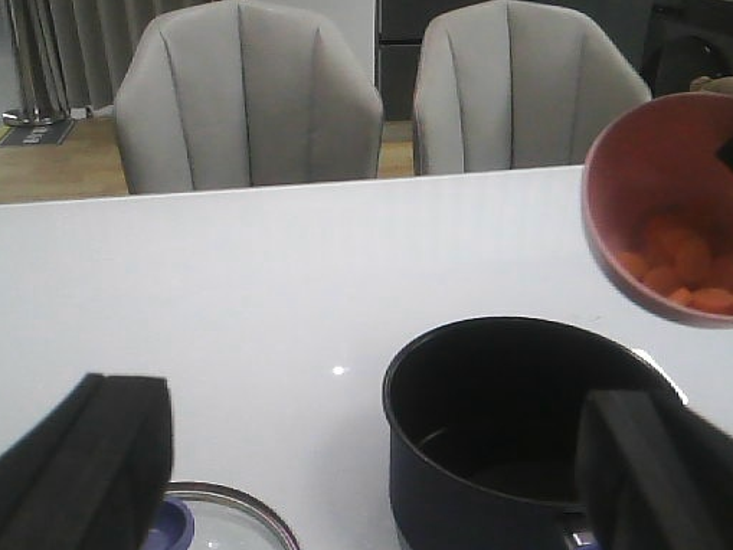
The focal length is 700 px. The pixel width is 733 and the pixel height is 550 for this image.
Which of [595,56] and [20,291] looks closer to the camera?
[20,291]

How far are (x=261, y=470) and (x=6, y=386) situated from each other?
22.8 cm

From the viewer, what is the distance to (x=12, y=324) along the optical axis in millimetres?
637

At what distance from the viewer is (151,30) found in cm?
128.7

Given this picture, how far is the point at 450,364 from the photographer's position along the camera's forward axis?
18.85 inches

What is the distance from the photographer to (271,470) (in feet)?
1.566

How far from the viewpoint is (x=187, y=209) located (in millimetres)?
862

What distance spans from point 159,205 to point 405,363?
1.760ft

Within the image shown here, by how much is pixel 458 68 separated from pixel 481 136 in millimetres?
142

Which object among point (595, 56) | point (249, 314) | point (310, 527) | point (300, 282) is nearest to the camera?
point (310, 527)

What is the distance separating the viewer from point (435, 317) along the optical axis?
25.51 inches

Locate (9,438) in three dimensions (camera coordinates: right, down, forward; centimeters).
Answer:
(-25.1, 11.5, 50.8)

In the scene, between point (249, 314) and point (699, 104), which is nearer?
point (699, 104)

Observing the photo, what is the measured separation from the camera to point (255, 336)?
0.623m

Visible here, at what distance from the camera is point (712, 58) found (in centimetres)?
206.8

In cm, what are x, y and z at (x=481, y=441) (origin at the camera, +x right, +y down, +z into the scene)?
(8.0, 11.6, 49.3)

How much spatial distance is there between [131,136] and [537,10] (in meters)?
0.826

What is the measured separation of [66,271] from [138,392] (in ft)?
2.232

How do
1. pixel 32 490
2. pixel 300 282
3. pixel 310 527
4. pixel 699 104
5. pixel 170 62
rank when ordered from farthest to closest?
pixel 170 62 > pixel 300 282 > pixel 310 527 > pixel 699 104 > pixel 32 490

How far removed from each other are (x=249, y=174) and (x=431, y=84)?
0.396 metres

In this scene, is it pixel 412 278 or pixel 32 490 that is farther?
pixel 412 278

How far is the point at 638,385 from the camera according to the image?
42.4 centimetres

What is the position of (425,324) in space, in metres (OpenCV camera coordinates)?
(0.054, 0.045, 0.638)
